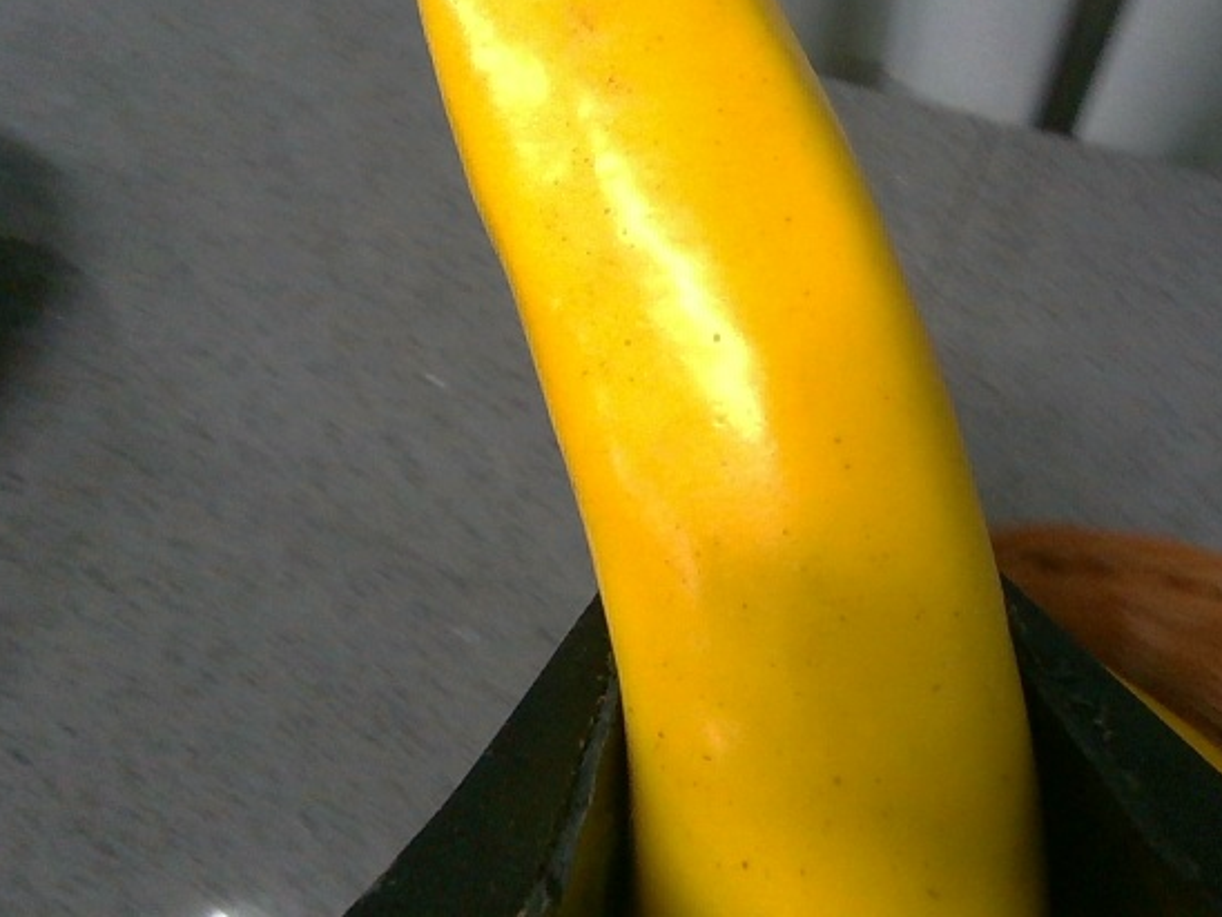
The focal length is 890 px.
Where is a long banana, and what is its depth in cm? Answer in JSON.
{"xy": [750, 409], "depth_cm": 6.8}
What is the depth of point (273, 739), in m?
0.273
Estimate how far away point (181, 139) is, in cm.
41.8
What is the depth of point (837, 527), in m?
0.067
